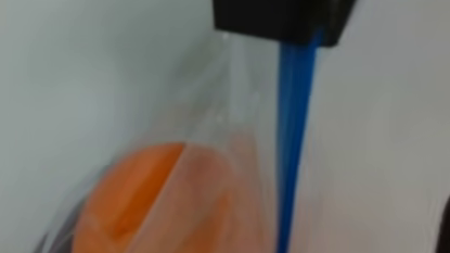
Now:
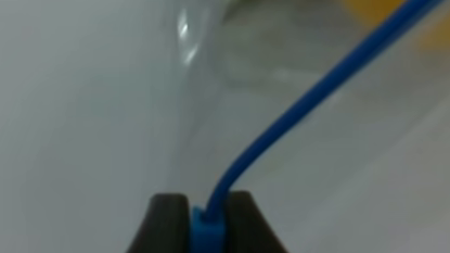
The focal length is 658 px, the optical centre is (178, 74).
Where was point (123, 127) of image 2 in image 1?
out of view
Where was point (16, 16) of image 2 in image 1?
out of view
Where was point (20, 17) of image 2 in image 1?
out of view
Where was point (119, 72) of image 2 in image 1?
out of view
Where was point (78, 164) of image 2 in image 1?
out of view
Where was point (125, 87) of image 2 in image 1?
out of view
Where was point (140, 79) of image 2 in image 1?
out of view
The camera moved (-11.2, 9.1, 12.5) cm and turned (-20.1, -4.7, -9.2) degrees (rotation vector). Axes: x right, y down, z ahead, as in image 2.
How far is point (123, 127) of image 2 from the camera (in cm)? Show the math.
In image 1: out of view, so can't triangulate
Depth by eye ≈ 29.6 cm
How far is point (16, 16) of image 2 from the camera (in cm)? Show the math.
In image 1: out of view, so can't triangulate
Depth by eye ≈ 36.7 cm
